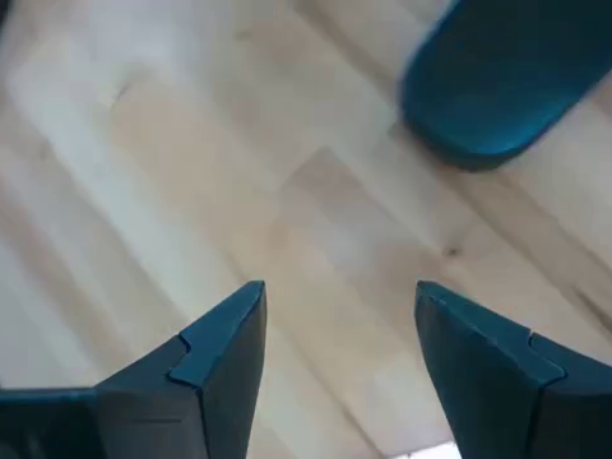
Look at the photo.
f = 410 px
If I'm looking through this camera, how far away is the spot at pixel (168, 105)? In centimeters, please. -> 26.5 centimeters
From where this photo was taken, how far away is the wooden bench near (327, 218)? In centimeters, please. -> 23.8 centimeters
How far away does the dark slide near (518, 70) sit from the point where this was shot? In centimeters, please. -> 19.1 centimeters
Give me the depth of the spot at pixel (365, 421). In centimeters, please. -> 23.6 centimeters
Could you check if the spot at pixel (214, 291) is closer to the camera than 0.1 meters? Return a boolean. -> false
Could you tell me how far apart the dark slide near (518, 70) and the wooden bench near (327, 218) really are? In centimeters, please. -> 12.0 centimeters
